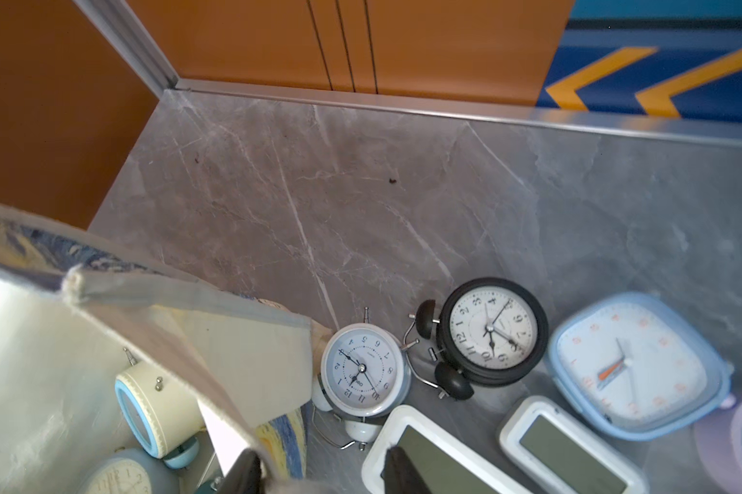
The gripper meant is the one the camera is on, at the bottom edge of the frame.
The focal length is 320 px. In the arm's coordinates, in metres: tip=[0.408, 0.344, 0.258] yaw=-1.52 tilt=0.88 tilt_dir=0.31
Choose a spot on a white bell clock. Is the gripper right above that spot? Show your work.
White bell clock: pixel (363, 368)
Spot straight below the gripper: (325, 466)
Gap right in the image: about -0.022 m (measured in the arm's xy plane; from this camera angle, the point appears right of the landing spot)
Gap up in the image: about 0.052 m
Image right, in the arm's axes = (cos(yaw), sin(yaw)) = (cos(-1.52), sin(-1.52)) = (0.051, -0.999)
Image up, in the arm's axes = (-sin(yaw), cos(yaw)) = (0.999, 0.051)
Move = gap right * image right + gap up * image up = -0.022 * (0.051, -0.999) + 0.052 * (0.999, 0.051) = (0.051, 0.025) m
Target = tip + move = (0.408, 0.344) + (0.051, 0.025) = (0.459, 0.369) m
Distance to move = sqrt(0.051^2 + 0.025^2) = 0.057 m
Lined up (within 0.02 m)? 0.057 >= 0.02, so no
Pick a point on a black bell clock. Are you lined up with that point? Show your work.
Black bell clock: pixel (491, 330)
Spot straight below the gripper: (325, 466)
Gap right in the image: about 0.088 m
Gap up in the image: about 0.080 m
Image right, in the arm's axes = (cos(yaw), sin(yaw)) = (cos(-1.52), sin(-1.52)) = (0.051, -0.999)
Image up, in the arm's axes = (-sin(yaw), cos(yaw)) = (0.999, 0.051)
Move = gap right * image right + gap up * image up = 0.088 * (0.051, -0.999) + 0.080 * (0.999, 0.051) = (0.084, -0.084) m
Target = tip + move = (0.408, 0.344) + (0.084, -0.084) = (0.492, 0.260) m
Distance to move = sqrt(0.084^2 + (-0.084)^2) = 0.119 m
Lined up (within 0.02 m)? 0.119 >= 0.02, so no
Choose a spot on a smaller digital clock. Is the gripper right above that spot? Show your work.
Smaller digital clock: pixel (572, 469)
Spot straight below the gripper: (325, 466)
Gap right in the image: about 0.129 m
Gap up in the image: about -0.019 m
Image right, in the arm's axes = (cos(yaw), sin(yaw)) = (cos(-1.52), sin(-1.52)) = (0.051, -0.999)
Image up, in the arm's axes = (-sin(yaw), cos(yaw)) = (0.999, 0.051)
Move = gap right * image right + gap up * image up = 0.129 * (0.051, -0.999) + (-0.019) * (0.999, 0.051) = (-0.012, -0.130) m
Target = tip + move = (0.408, 0.344) + (-0.012, -0.130) = (0.396, 0.214) m
Distance to move = sqrt((-0.012)^2 + (-0.130)^2) = 0.131 m
Lined up (within 0.02 m)? 0.131 >= 0.02, so no
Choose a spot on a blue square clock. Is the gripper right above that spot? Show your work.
Blue square clock: pixel (637, 364)
Spot straight below the gripper: (325, 466)
Gap right in the image: about 0.186 m
Gap up in the image: about 0.051 m
Image right, in the arm's axes = (cos(yaw), sin(yaw)) = (cos(-1.52), sin(-1.52)) = (0.051, -0.999)
Image up, in the arm's axes = (-sin(yaw), cos(yaw)) = (0.999, 0.051)
Move = gap right * image right + gap up * image up = 0.186 * (0.051, -0.999) + 0.051 * (0.999, 0.051) = (0.060, -0.183) m
Target = tip + move = (0.408, 0.344) + (0.060, -0.183) = (0.468, 0.161) m
Distance to move = sqrt(0.060^2 + (-0.183)^2) = 0.193 m
Lined up (within 0.02 m)? 0.193 >= 0.02, so no
